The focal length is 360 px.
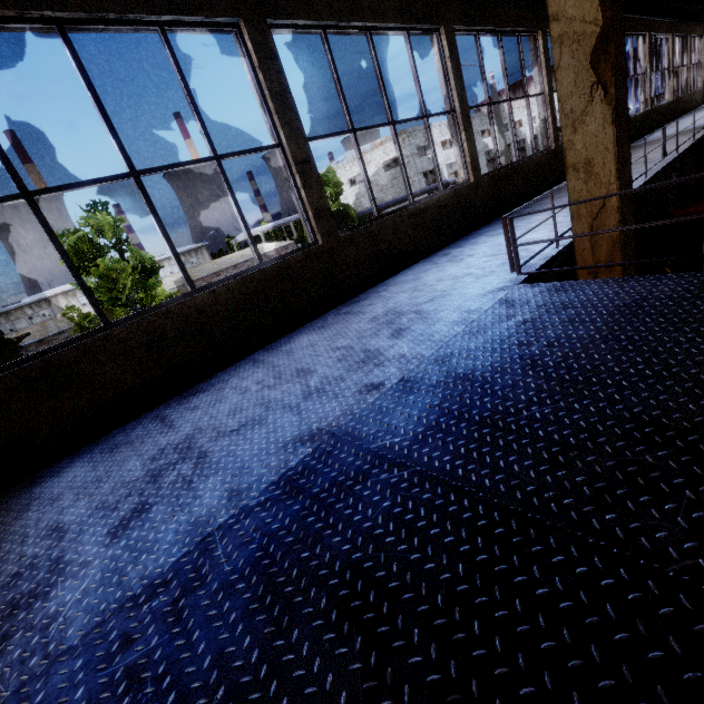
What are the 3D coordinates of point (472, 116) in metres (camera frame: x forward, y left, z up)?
(43.92, -14.91, 29.08)

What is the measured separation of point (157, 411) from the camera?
372cm

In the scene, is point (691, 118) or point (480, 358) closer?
point (480, 358)

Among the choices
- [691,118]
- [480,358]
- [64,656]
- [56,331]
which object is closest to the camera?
[64,656]

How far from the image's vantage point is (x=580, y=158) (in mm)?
3711

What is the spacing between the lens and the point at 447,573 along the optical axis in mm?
1207

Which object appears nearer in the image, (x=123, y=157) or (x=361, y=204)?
(x=123, y=157)

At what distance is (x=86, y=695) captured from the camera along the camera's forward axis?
1.24 m

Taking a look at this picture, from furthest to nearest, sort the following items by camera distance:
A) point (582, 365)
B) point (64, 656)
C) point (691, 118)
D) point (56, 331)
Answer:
point (56, 331)
point (691, 118)
point (582, 365)
point (64, 656)

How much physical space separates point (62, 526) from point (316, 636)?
209cm

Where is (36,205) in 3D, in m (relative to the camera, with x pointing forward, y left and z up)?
(3.19, 2.82, 1.31)

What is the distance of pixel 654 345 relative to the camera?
1.94m

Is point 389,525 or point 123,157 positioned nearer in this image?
point 389,525

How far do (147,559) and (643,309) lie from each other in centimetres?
324

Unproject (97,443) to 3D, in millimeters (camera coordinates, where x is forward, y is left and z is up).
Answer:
(3446, 2456, -888)

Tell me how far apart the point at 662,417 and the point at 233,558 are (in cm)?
194

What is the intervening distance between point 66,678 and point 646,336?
312 centimetres

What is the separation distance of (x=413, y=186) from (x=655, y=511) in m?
43.3

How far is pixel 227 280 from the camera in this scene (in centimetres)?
430

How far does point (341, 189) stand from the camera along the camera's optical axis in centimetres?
2472

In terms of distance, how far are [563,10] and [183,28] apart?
12.5ft

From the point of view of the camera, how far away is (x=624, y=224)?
3.79 m

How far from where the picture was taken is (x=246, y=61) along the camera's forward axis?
4.30m
